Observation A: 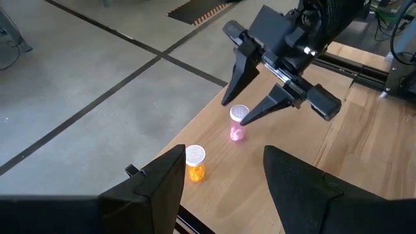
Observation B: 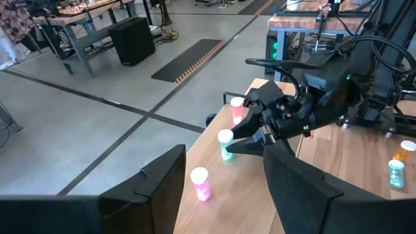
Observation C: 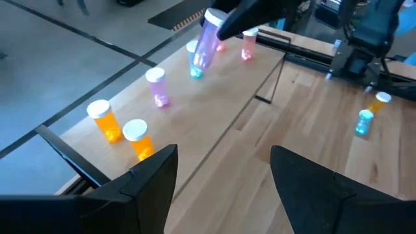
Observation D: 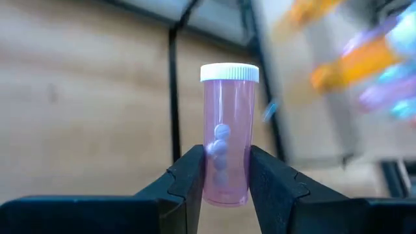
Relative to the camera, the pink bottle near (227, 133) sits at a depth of 10 cm.
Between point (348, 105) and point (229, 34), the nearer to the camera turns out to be point (348, 105).
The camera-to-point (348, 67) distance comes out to 15 cm.
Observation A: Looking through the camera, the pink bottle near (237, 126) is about 30 cm away.
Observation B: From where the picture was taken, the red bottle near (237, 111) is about 47 cm away.
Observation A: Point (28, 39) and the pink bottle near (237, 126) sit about 310 cm from each other.
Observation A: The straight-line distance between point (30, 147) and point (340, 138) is 189 cm.
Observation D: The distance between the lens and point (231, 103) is 9 cm.
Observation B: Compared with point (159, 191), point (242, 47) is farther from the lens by 327 cm.
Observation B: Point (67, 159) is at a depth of 186 cm.
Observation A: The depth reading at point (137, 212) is 5 cm.
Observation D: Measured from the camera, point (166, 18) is 29 cm away.
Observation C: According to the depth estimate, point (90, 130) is 31 cm from the camera.
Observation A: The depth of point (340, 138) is 50 cm.
